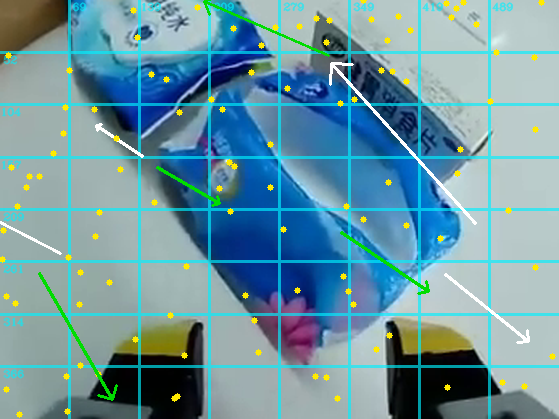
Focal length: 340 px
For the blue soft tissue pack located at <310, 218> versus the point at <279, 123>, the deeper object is the point at <279, 123>.
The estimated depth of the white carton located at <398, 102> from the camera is 16.1 centimetres.
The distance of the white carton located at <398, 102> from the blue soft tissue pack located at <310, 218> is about 8.5 centimetres.
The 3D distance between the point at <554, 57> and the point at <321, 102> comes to 37.2 centimetres.
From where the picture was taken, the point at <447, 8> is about 28.8 centimetres away.
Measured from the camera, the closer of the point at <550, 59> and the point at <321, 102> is the point at <321, 102>.
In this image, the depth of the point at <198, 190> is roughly 15.0 centimetres.
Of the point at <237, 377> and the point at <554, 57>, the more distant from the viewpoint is the point at <554, 57>.
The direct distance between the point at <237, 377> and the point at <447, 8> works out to 38.5 centimetres.
